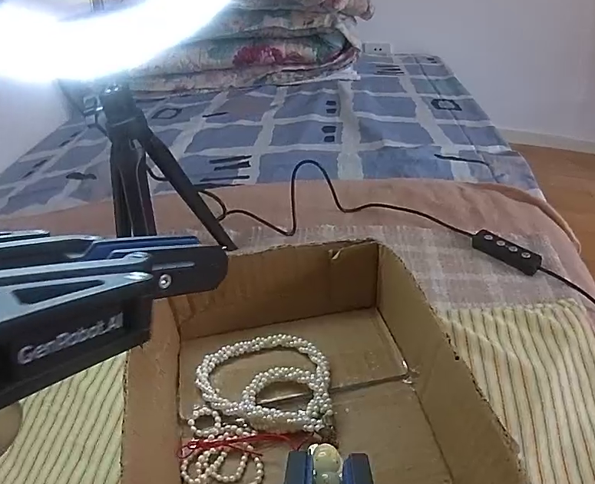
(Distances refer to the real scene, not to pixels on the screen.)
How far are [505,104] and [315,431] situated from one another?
1.60 meters

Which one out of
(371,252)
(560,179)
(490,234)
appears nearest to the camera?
(371,252)

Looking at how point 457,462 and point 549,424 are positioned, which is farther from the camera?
point 549,424

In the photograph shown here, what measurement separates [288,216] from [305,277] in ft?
0.56

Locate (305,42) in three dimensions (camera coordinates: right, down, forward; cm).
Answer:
(1.4, -48.4, 106.8)

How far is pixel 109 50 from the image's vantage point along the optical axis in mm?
298

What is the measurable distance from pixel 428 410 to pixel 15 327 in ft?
0.81

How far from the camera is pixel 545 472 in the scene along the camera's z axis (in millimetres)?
228

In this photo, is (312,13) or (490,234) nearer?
(490,234)

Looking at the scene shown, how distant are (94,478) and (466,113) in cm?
88.6

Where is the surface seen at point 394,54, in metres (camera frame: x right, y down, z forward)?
(0.305, -0.632, 1.455)

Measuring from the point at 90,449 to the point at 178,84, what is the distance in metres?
1.01

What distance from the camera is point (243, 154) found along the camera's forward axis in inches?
28.87

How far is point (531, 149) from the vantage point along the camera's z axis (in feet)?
5.11

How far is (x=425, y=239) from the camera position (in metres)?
0.45

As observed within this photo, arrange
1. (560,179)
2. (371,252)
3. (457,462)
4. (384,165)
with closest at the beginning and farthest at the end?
(457,462) → (371,252) → (384,165) → (560,179)

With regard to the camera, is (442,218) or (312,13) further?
(312,13)

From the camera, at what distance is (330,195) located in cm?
54.5

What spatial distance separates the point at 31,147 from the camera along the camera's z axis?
1.01 m

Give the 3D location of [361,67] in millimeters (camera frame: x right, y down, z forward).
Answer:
(170, -498, 1260)

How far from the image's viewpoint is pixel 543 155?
151.1 centimetres

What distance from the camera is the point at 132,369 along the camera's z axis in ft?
0.83

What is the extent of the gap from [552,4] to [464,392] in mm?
1610
